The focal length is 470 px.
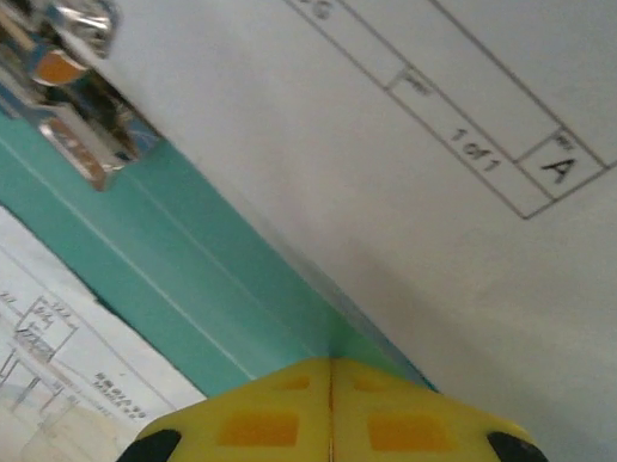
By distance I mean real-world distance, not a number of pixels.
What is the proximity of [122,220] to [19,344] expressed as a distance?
6.5 centimetres

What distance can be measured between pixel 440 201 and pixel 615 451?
2.01 inches

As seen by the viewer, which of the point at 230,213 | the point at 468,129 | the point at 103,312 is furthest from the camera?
the point at 103,312

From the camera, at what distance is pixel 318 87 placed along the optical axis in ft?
0.202

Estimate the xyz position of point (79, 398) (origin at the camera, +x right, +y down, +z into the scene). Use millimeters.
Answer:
(-63, 46, 132)

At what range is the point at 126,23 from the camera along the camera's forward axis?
2.74 inches

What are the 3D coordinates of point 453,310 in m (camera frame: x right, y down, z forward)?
(0.023, 0.013, 0.075)

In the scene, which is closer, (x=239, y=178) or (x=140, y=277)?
(x=239, y=178)

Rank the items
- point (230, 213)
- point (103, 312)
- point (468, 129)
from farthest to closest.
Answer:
1. point (103, 312)
2. point (230, 213)
3. point (468, 129)

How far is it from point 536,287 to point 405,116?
1.24 inches

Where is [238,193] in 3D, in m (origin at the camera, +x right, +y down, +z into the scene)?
(-0.011, -0.006, 0.077)

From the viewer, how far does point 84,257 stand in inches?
4.01

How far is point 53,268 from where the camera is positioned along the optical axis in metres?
0.108

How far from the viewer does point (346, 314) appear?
0.082 meters

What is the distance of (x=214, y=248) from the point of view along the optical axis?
0.086 meters

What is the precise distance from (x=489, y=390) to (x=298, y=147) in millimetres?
53

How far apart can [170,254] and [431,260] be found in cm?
5.0

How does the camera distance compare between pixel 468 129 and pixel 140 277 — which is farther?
pixel 140 277

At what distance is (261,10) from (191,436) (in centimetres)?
5.8

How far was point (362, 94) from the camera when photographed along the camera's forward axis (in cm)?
6.0

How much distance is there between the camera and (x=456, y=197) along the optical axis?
65 mm

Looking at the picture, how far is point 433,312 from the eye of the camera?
7.7cm

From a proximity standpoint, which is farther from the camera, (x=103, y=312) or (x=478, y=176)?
(x=103, y=312)
